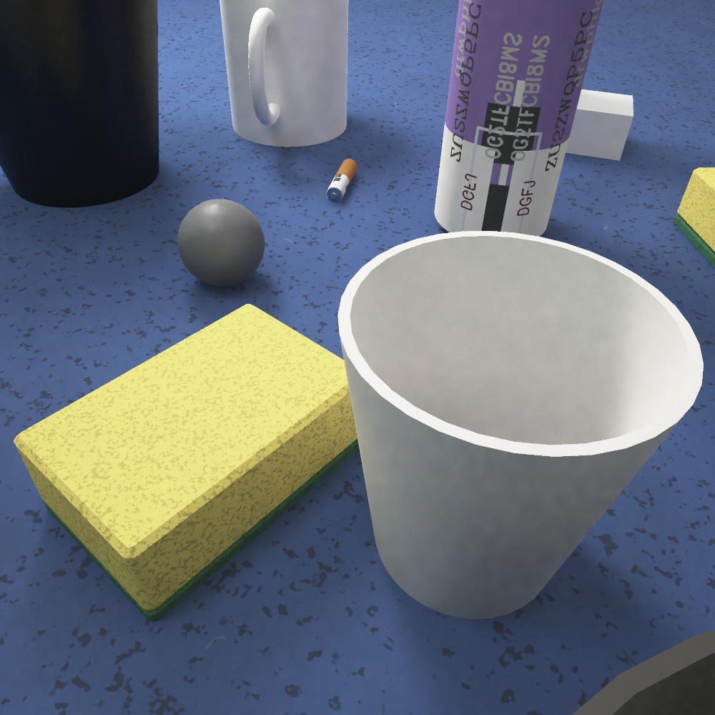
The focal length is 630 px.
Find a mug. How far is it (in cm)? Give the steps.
Location: (289, 69)
Edges: (227, 73), (347, 73)
Span in the image = 347 - 227 = 120 px
True span ≈ 8.5 cm
Distance from the camera = focal length * true span / span in the image = 630 * 8.5 / 120 = 44.6 cm
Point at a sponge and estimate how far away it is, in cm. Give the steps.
Location: (193, 453)
Edges: (74, 539), (307, 338)
Span in the image = sqrt((307 - 74)^2 + (539 - 338)^2) = 308 px
True span ≈ 10.2 cm
Distance from the camera = focal length * true span / span in the image = 630 * 10.2 / 308 = 20.9 cm
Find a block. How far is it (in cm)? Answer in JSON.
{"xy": [600, 124], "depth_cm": 44.5}
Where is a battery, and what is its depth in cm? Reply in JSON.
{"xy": [342, 180], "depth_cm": 39.7}
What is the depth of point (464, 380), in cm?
21.5
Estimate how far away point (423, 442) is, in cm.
13.4
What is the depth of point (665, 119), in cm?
52.2
